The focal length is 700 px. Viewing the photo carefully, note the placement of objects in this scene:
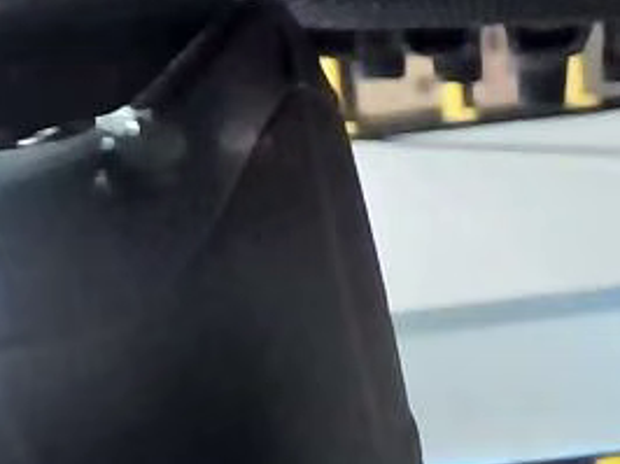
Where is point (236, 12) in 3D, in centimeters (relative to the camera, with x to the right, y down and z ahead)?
(-0.7, -2.1, 6.6)

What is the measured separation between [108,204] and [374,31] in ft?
0.175

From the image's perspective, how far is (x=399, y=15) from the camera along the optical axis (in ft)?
0.278

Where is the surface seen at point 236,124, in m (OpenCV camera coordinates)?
(-0.006, -0.009, 0.061)

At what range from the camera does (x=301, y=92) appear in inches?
2.76

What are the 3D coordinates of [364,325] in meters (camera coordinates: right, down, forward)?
(0.006, 0.010, 0.075)

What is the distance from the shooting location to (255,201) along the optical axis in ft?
0.205

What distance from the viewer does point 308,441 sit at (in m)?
0.069

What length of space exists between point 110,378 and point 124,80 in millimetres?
26

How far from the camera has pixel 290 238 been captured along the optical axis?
0.065 m

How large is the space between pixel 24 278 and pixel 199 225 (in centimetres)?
1.2

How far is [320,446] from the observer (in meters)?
0.071

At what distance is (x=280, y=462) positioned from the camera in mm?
68

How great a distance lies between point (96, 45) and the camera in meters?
0.065

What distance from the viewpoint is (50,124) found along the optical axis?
6.7 centimetres
